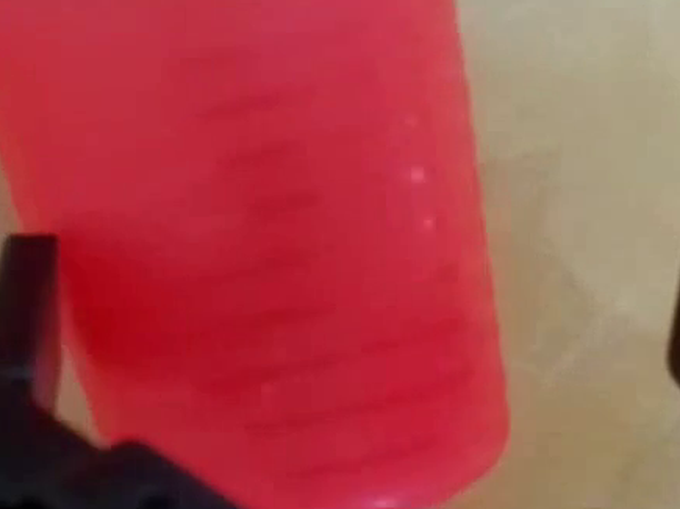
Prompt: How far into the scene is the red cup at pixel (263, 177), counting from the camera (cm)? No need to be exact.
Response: approximately 15 centimeters

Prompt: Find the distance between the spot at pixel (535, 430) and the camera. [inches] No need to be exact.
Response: approximately 8 inches

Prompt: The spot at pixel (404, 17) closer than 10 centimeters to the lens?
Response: no

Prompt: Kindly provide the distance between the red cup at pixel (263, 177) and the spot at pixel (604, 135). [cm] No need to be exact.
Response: approximately 8 centimeters

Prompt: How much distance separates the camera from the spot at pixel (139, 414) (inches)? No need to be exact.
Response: approximately 6 inches

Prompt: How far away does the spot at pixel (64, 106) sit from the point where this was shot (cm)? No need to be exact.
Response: approximately 15 centimeters

